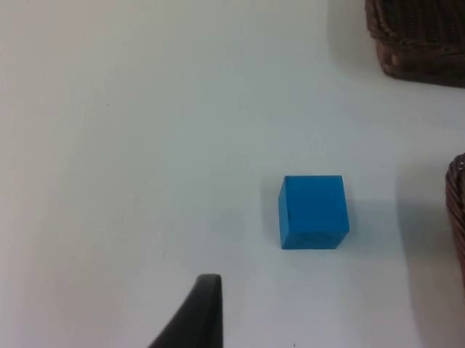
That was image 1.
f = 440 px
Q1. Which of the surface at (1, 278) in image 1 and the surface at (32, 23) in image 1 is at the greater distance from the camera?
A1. The surface at (32, 23) in image 1.

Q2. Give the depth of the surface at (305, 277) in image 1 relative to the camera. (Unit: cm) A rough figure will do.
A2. About 38 cm.

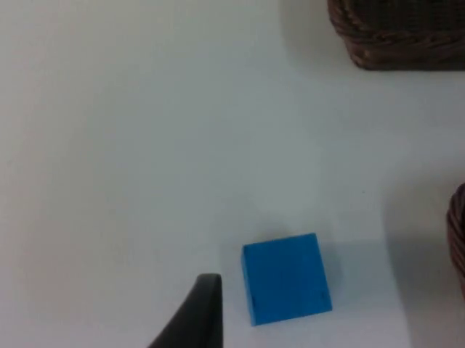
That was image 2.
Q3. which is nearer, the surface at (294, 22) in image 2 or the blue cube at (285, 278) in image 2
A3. The blue cube at (285, 278) in image 2.

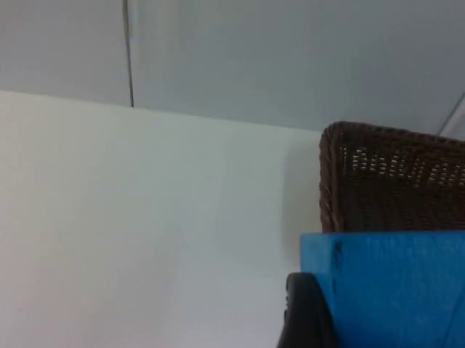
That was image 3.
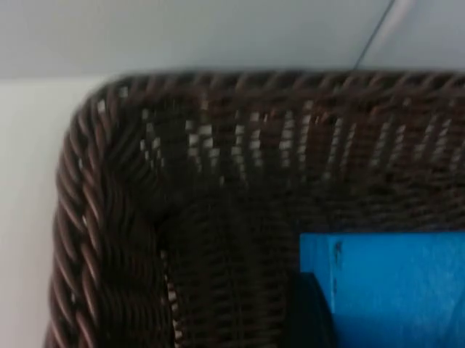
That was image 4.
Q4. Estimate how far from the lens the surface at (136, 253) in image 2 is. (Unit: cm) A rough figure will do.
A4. About 33 cm.

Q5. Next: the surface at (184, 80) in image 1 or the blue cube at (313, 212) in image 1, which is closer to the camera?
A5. The blue cube at (313, 212) in image 1.

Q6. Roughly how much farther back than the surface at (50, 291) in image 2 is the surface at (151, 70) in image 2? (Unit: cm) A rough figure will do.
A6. About 7 cm.

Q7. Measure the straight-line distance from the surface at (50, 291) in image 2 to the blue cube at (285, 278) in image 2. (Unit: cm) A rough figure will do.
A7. About 17 cm.

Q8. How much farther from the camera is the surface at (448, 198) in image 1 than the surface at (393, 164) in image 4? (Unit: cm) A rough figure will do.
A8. 13 cm.

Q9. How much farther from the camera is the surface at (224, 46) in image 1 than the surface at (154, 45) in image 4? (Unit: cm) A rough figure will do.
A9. 26 cm.

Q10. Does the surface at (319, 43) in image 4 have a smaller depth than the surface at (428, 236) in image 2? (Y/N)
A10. Y.

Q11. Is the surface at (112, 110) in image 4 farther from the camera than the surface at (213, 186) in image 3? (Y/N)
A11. N.

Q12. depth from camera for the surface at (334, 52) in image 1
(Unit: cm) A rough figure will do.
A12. About 50 cm.

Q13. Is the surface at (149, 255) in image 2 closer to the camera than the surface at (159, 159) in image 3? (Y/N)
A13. Y.

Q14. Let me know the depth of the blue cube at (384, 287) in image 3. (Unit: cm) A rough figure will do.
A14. About 10 cm.

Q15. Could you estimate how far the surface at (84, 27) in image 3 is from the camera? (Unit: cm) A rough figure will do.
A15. About 48 cm.

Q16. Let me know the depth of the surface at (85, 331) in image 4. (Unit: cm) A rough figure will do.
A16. About 13 cm.

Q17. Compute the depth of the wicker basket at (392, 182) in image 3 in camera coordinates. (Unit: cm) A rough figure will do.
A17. About 52 cm.

